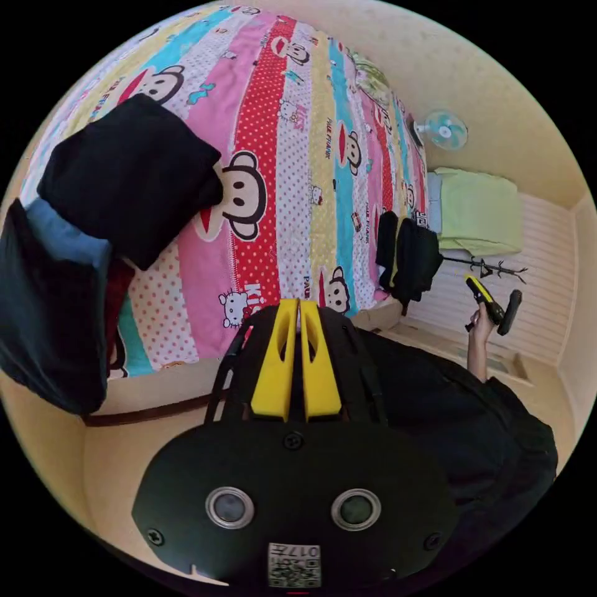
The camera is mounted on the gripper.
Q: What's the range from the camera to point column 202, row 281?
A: Its depth is about 32.7 cm.
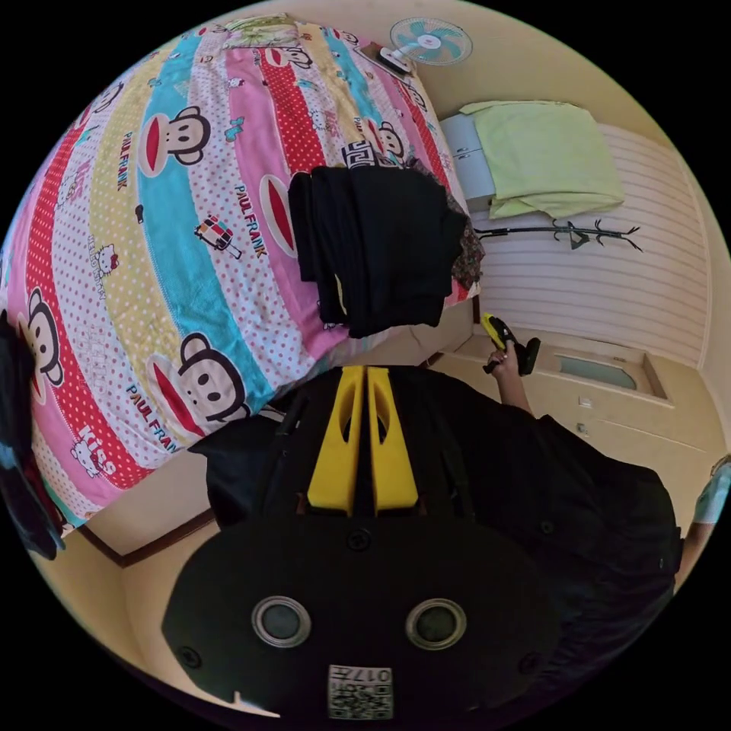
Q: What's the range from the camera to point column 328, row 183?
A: Its depth is about 27.4 cm.
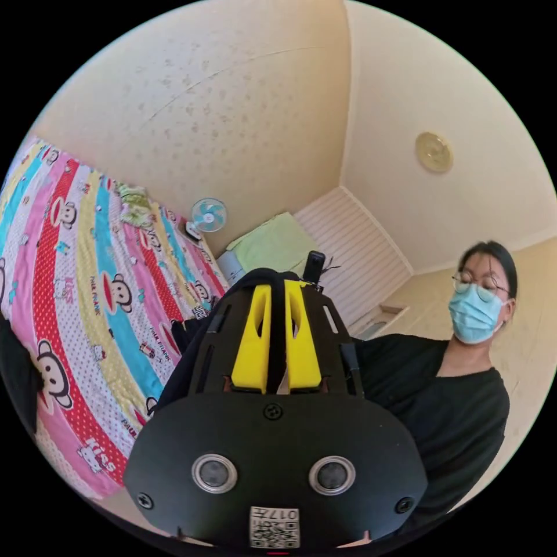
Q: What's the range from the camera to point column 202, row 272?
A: Its depth is about 131.3 cm.
